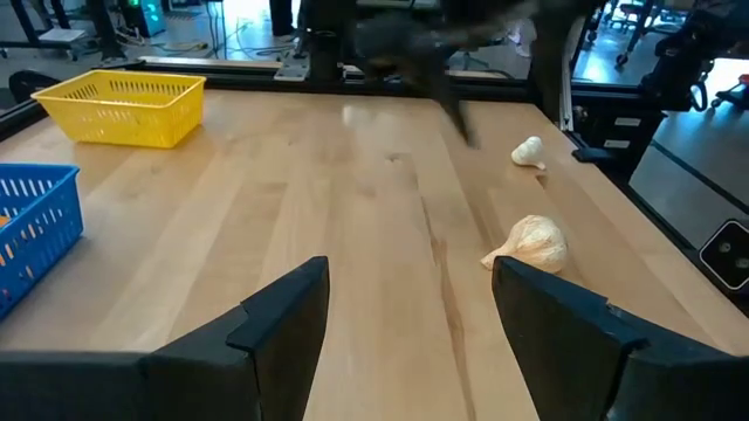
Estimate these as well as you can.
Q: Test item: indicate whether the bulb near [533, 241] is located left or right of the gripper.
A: Right
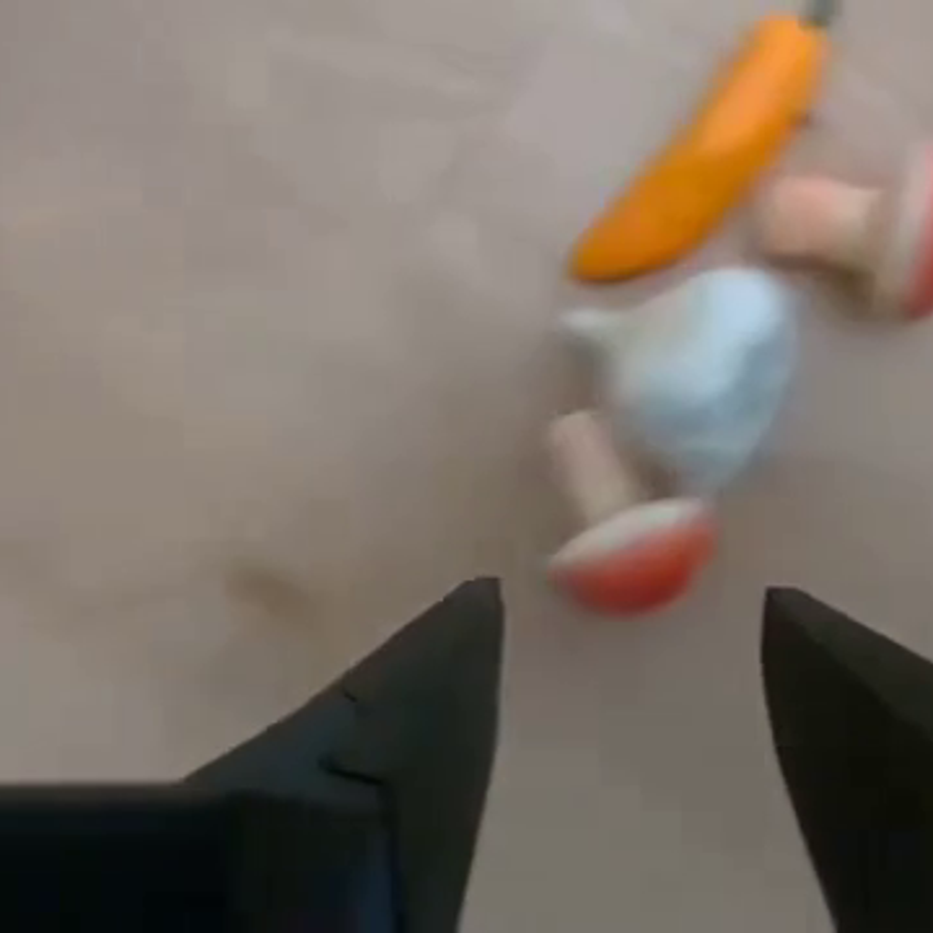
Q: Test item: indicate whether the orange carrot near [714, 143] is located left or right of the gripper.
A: Right
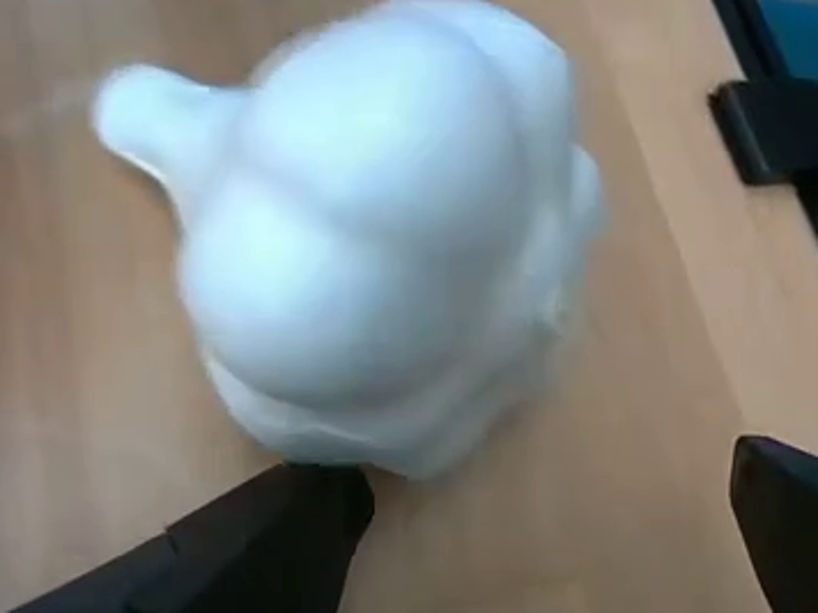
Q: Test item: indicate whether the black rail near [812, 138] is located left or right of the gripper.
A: Right
